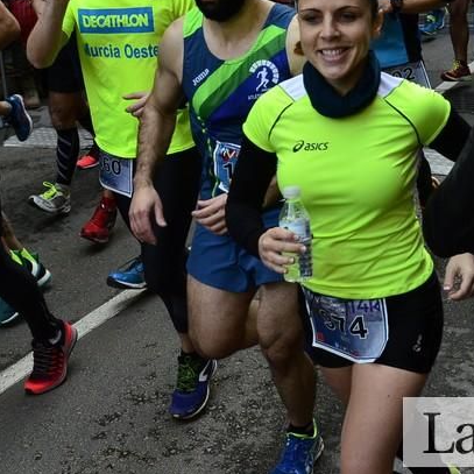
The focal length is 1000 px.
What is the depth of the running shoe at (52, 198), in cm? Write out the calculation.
Edges: (28, 198), (70, 198)
Real size parallel to the image plane ~ 28.9 cm
Apparent size = 70 - 28 = 42 px
Depth = focal length * real size / apparent size = 1000 * 28.9 / 42 = 688.1 cm
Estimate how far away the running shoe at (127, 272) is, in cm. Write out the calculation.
Edges: (106, 279), (145, 280)
Real size parallel to the image plane ~ 21.9 cm
Apparent size = sqrt((145 - 106)**2 + (280 - 279)**2) = 39 px
Depth = focal length * real size / apparent size = 1000 * 21.9 / 39 = 561.5 cm
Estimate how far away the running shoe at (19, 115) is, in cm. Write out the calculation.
Edges: (10, 95), (28, 138)
Real size parallel to the image plane ~ 31.6 cm
Apparent size = sqrt((28 - 10)**2 + (138 - 95)**2) = 47 px
Depth = focal length * real size / apparent size = 1000 * 31.6 / 47 = 672.3 cm
